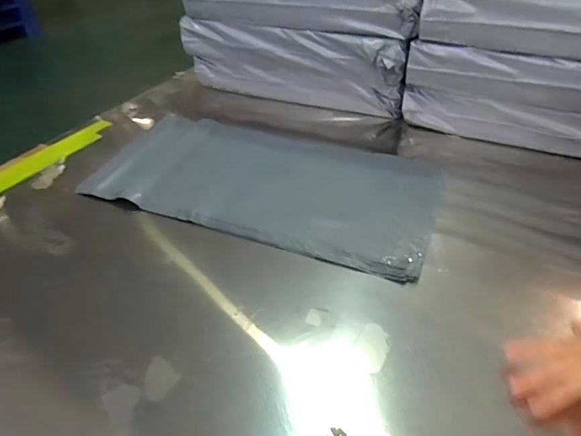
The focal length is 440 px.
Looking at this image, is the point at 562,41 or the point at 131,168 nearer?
the point at 562,41

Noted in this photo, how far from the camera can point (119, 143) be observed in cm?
116.4

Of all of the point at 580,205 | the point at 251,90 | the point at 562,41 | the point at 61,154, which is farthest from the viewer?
the point at 251,90

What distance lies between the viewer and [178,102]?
4.316ft

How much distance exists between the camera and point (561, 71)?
2.975 feet

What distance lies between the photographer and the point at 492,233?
1.110 meters

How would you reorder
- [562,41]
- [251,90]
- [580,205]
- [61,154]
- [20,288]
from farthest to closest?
[251,90] → [61,154] → [580,205] → [562,41] → [20,288]

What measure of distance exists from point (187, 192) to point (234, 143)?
8.44 inches

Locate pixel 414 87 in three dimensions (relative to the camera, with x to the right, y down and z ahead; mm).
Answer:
(295, -309, 1050)

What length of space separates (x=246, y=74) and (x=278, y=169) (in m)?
0.427

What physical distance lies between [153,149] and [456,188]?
0.766 metres

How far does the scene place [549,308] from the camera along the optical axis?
1.074 m

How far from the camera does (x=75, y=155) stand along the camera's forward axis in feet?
3.666

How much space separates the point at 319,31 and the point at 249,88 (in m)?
0.315

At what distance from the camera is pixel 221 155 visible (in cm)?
104.6

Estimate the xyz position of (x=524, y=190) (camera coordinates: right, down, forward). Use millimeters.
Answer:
(558, -66, 1059)

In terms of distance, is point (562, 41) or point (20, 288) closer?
point (20, 288)

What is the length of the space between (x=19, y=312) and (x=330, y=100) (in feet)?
2.914

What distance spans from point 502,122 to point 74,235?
3.151 ft

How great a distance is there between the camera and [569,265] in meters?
1.055

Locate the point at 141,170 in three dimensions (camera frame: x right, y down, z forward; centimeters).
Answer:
(-34.2, -10.9, 102.1)

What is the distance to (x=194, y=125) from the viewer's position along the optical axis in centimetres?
120.9

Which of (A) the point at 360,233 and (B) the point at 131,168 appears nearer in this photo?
(A) the point at 360,233
